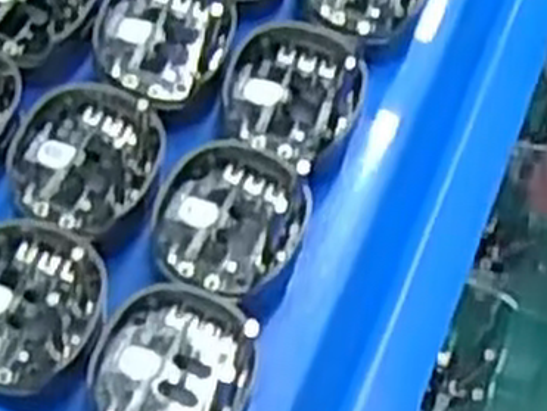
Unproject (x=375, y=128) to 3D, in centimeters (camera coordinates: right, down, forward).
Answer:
(1.8, -1.4, 21.6)

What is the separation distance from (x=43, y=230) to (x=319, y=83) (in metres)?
0.059

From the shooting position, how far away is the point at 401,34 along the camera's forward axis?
0.228 meters

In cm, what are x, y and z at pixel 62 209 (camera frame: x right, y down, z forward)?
(-3.6, 0.1, 19.9)

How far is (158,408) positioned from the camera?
183 millimetres

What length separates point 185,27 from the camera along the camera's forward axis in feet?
0.721

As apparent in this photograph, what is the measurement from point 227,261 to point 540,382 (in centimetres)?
7.2

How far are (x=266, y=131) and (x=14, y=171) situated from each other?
0.046 metres

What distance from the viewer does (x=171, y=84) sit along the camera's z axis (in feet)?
0.705

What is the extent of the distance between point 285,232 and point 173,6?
5.3 centimetres

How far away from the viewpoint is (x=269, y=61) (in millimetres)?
219

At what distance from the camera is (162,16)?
22.1cm

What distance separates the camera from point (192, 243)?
0.653ft

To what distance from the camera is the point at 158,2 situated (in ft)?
0.732

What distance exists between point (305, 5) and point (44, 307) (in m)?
0.080

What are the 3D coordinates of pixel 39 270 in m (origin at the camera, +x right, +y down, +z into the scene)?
(-0.039, 0.011, 0.193)

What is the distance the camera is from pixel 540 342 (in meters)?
0.234

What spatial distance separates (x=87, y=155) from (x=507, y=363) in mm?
92
